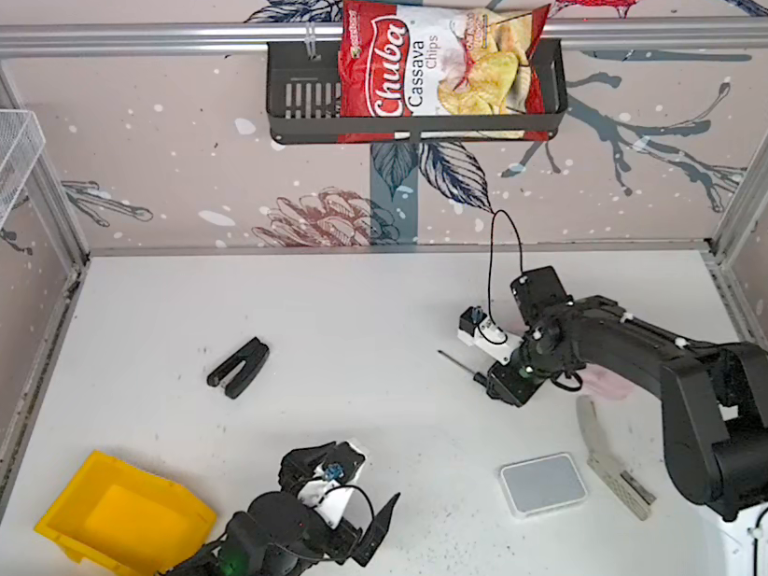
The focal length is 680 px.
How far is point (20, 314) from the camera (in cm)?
118.5
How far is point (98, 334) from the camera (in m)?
1.124
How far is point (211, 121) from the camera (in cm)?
107.7
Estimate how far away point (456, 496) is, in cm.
92.9
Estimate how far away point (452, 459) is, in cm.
96.9
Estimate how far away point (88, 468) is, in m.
0.891
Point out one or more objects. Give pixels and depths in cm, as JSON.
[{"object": "red cassava chips bag", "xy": [397, 59], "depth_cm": 89.1}]
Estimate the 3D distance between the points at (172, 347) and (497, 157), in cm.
62.7
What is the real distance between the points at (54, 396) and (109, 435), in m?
0.129
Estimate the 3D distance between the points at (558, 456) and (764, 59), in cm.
65.2
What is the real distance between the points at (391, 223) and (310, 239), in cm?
15.4
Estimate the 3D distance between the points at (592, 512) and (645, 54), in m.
0.664
